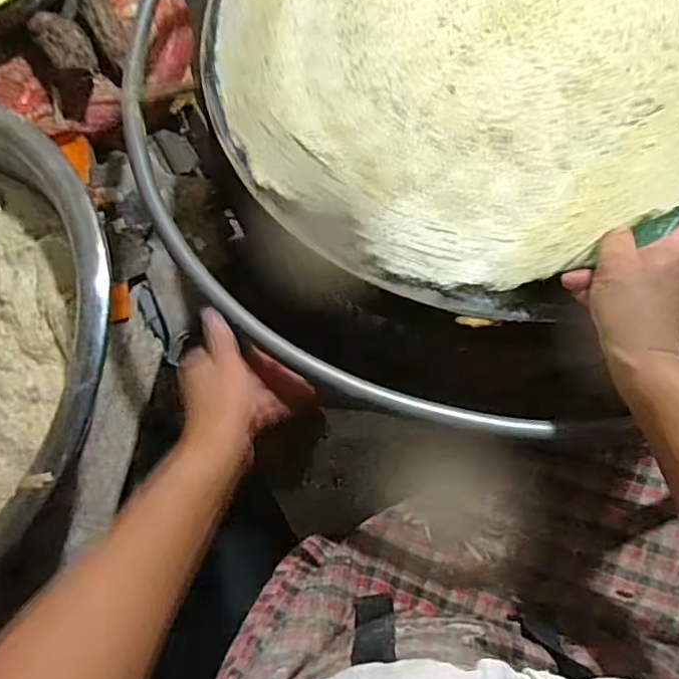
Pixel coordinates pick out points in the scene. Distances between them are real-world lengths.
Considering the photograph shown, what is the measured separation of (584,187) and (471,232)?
104 mm

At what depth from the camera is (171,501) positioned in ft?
1.28

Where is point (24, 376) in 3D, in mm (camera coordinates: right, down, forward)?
(-313, 33, 602)

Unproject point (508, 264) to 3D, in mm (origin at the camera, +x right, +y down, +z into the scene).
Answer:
(142, -65, 481)

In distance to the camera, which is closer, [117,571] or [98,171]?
[117,571]

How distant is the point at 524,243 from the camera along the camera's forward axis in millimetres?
486

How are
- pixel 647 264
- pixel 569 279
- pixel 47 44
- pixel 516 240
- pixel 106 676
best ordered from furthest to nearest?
pixel 47 44
pixel 516 240
pixel 569 279
pixel 647 264
pixel 106 676

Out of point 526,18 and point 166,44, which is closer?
point 526,18

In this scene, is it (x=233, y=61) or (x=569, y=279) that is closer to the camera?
(x=569, y=279)

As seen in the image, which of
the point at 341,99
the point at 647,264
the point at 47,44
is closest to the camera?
the point at 647,264

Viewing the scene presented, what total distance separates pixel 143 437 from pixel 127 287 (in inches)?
7.16

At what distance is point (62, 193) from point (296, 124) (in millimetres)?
253

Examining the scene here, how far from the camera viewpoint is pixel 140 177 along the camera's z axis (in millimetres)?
562

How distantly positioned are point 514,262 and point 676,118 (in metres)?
0.19

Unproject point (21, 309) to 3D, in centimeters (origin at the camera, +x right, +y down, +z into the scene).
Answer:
(-33.4, -3.5, 63.1)

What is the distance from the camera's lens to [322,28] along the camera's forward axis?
1.899 ft

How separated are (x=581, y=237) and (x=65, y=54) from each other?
646 millimetres

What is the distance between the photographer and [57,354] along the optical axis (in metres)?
0.63

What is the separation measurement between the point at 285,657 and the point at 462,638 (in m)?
0.15

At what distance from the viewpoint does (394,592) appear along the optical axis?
1.866 feet

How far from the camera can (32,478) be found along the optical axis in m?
0.51

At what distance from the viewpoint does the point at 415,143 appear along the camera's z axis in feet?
1.75

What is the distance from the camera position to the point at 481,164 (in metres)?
0.52
